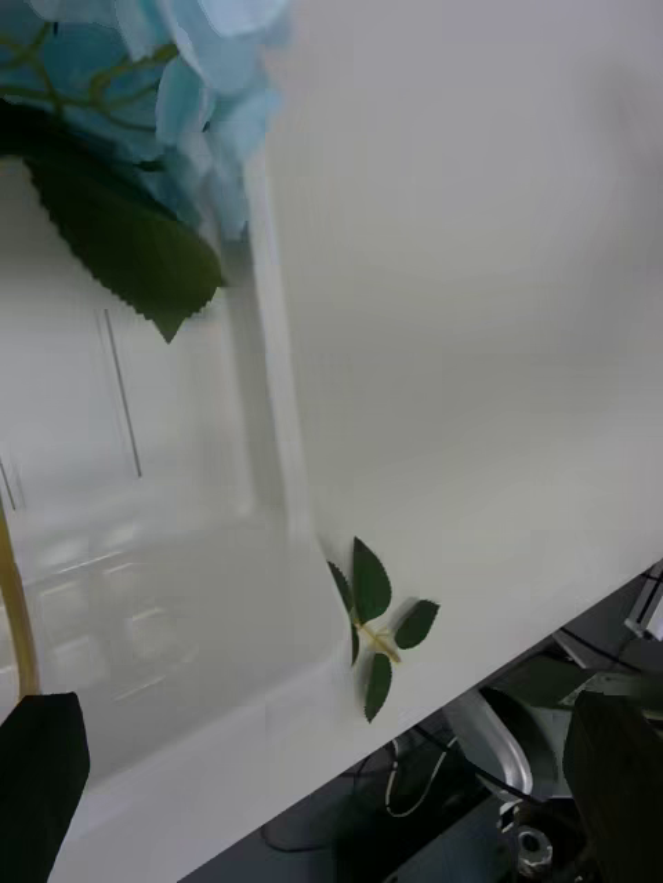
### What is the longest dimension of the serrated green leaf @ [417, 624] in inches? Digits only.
1.5

